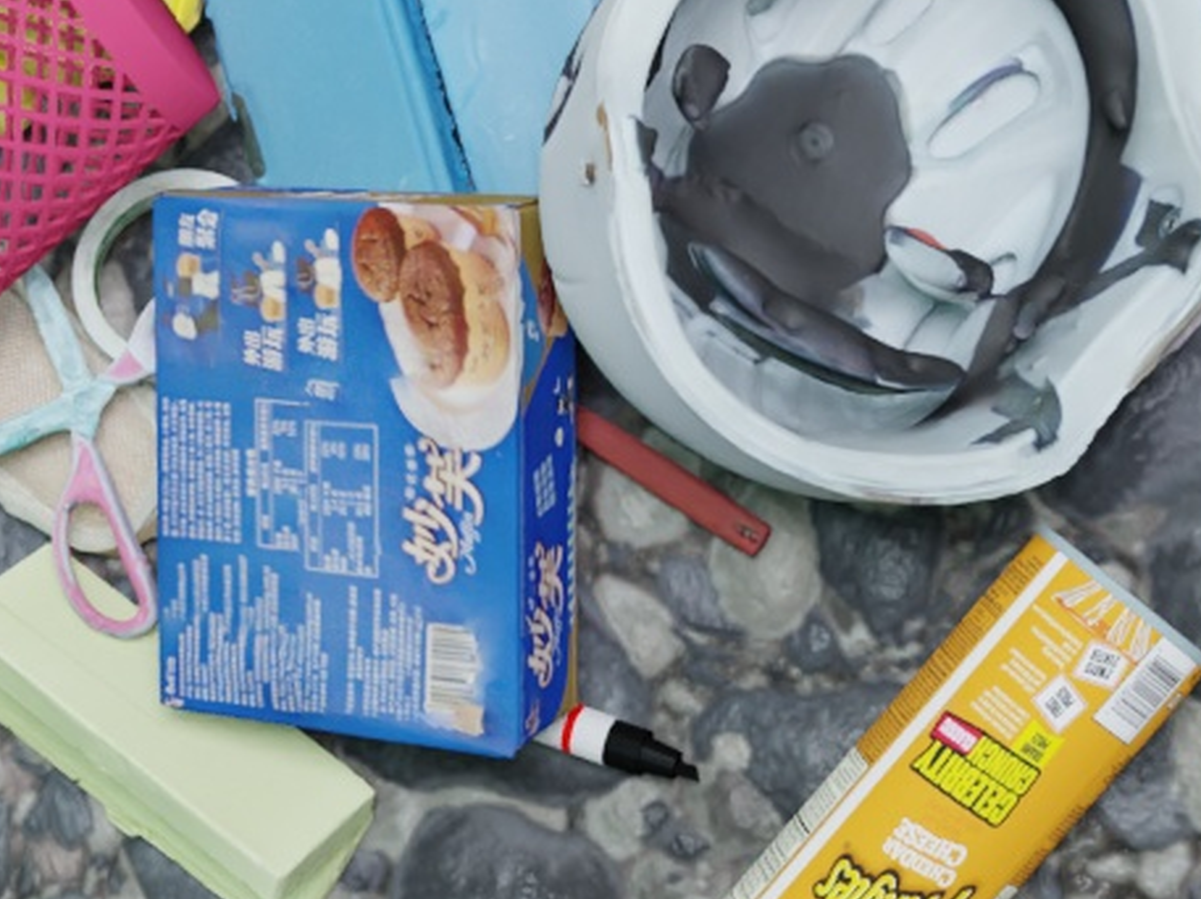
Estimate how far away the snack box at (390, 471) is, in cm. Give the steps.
Edges: (365, 193), (365, 738)
Real size ≈ 21.1 cm
Size in the image = 738 - 193 = 545 px
Focal length ≈ 2410 px
Distance = focal length · real size / size in the image = 2410 · 21.1 / 545 = 93.3 cm
